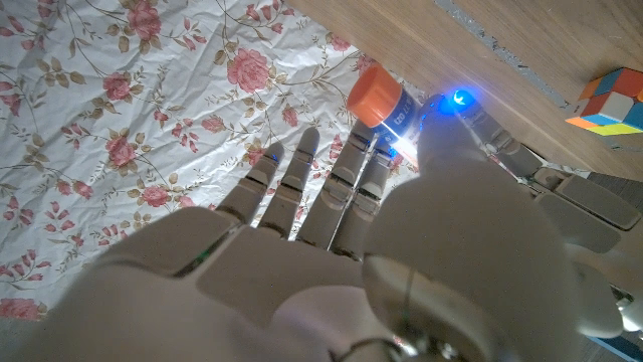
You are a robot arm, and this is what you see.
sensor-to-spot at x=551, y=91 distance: 337 mm.
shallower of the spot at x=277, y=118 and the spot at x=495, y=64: The spot at x=495, y=64.
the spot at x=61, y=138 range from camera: 436 mm.
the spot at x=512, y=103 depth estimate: 423 mm.
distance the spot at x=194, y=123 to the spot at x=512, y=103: 630 mm.
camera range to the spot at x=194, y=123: 472 mm.
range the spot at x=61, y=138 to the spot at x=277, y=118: 413 mm.
